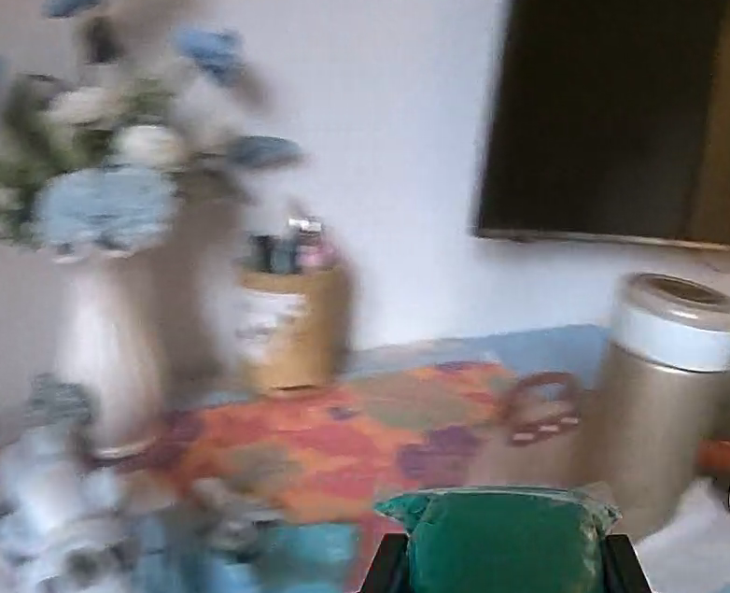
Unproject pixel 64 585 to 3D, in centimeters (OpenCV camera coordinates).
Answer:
(-15.3, 12.5, 22.4)

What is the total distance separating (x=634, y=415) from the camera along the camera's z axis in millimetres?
252

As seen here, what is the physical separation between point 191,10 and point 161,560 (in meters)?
0.417

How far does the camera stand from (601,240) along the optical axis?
1.960 feet

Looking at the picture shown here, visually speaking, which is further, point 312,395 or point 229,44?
point 312,395

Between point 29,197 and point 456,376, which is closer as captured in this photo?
point 29,197

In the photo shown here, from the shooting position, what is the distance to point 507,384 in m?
0.554

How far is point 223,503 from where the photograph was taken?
1.122 feet

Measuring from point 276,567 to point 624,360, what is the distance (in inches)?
8.94

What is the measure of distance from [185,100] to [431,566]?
0.462 m

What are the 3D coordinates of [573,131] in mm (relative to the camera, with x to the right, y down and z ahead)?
(200, -173, 538)

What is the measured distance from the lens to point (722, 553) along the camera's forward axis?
0.248 metres

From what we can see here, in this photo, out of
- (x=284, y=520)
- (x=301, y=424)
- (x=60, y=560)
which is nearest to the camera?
(x=60, y=560)

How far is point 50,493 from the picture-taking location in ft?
0.857

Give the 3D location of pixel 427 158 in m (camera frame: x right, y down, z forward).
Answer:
(0.058, -0.142, 0.576)

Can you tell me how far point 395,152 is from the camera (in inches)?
22.06

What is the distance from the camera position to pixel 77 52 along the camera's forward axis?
39.6 cm

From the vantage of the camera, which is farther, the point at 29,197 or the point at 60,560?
the point at 29,197

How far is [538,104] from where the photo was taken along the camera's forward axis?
0.513 meters

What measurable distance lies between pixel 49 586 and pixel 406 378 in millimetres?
392

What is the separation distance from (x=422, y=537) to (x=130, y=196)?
332 millimetres

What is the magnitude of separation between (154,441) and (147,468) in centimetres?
3.2

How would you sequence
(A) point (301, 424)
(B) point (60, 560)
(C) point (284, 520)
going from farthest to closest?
(A) point (301, 424) > (C) point (284, 520) > (B) point (60, 560)
